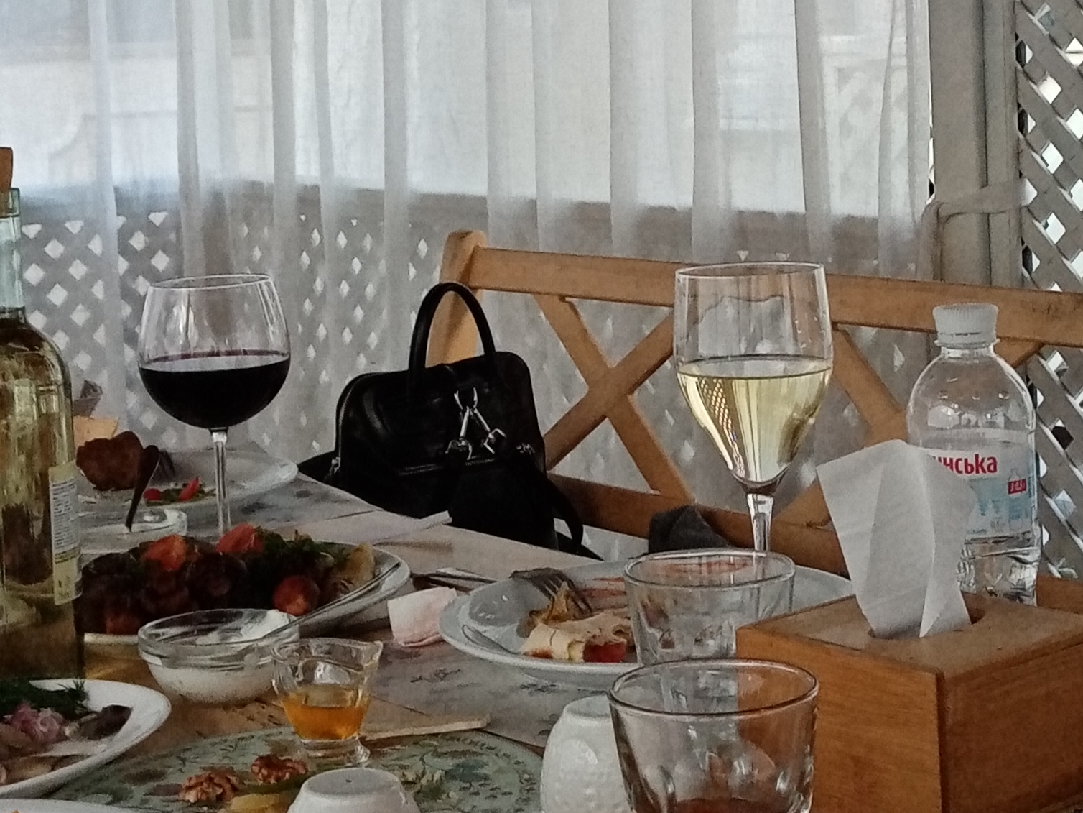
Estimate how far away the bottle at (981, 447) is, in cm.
115.5
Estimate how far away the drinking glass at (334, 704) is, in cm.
119.5
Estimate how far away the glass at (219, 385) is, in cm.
153.0
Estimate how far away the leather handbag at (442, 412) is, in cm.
213.0
